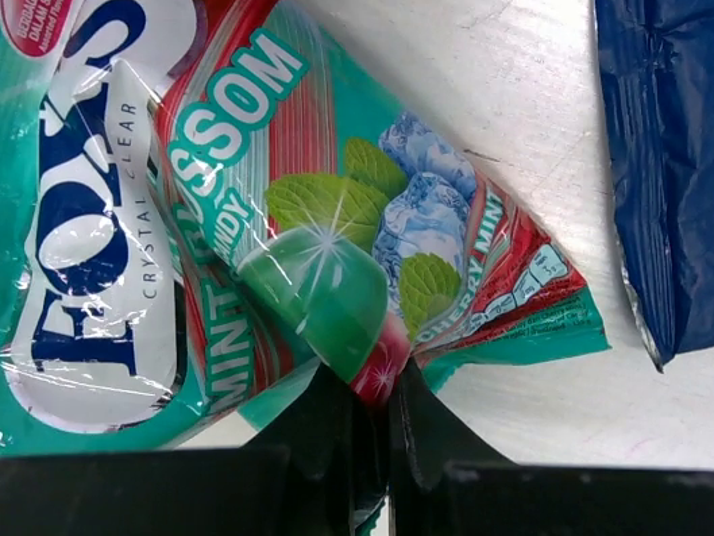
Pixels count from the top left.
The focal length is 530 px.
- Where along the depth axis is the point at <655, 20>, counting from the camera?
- Roughly 116 mm.
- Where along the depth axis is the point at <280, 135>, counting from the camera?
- Roughly 108 mm.
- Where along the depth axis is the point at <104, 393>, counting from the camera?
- Roughly 106 mm.
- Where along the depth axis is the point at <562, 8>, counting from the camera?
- Roughly 121 mm.
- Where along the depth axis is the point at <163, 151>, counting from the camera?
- Roughly 104 mm.
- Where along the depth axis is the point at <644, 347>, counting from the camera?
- Roughly 150 mm.
